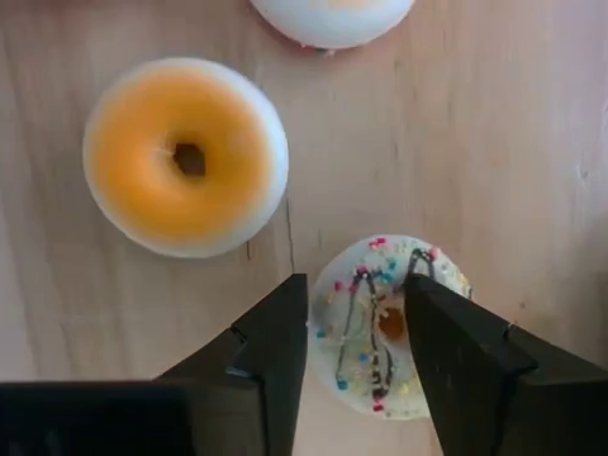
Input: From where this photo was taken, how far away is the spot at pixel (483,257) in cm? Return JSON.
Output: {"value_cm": 12.1}
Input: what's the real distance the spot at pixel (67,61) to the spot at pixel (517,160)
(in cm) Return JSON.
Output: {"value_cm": 12.7}
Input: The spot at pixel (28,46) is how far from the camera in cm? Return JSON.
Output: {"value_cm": 10.6}
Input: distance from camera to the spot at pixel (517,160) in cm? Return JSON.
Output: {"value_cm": 12.0}
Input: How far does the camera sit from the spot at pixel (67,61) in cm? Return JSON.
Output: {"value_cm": 10.7}
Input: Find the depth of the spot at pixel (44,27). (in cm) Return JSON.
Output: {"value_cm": 10.6}
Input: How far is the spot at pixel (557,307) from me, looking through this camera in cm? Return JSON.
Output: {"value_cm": 12.5}
